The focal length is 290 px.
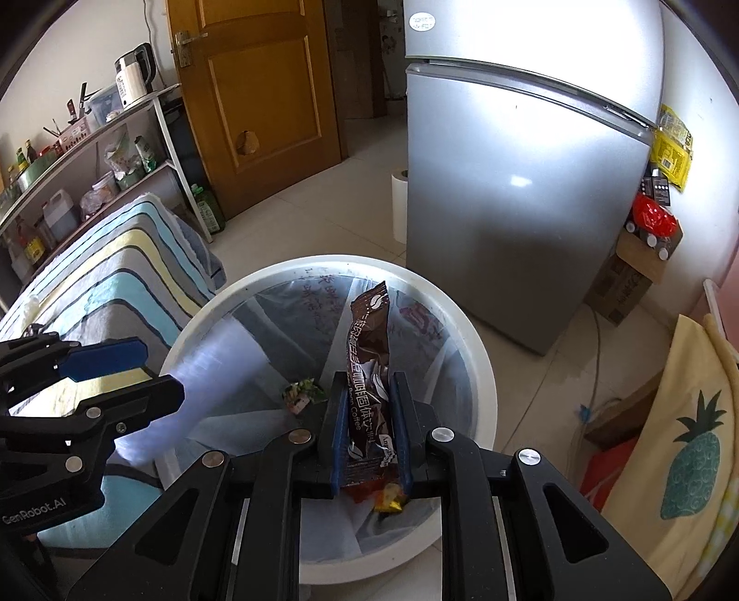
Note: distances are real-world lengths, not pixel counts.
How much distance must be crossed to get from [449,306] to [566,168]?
0.375 metres

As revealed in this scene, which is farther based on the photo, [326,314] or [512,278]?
[512,278]

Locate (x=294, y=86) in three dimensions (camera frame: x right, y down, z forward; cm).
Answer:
(-35.8, -110.2, 104.2)

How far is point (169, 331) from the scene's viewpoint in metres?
0.261

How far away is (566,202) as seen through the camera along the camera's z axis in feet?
1.222

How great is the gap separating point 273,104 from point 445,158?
1044mm

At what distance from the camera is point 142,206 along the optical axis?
31.5 centimetres

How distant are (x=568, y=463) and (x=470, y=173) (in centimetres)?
68.2

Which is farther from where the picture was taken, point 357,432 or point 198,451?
point 198,451

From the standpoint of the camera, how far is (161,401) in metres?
0.097

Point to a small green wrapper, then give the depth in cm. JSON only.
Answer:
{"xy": [303, 393], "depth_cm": 30.0}

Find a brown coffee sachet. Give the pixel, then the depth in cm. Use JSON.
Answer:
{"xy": [370, 370], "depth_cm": 11.6}

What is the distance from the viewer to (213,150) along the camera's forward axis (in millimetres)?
975

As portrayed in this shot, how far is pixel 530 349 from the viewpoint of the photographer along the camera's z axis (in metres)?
0.674

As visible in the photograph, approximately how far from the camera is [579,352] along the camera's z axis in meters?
0.649

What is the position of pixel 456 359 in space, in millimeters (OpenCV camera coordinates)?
(62, 35, 192)

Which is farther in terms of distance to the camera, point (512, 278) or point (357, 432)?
point (512, 278)

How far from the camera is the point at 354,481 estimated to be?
0.099 meters

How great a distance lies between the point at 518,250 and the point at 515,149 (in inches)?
8.24

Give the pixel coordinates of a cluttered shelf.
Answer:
[93,153]
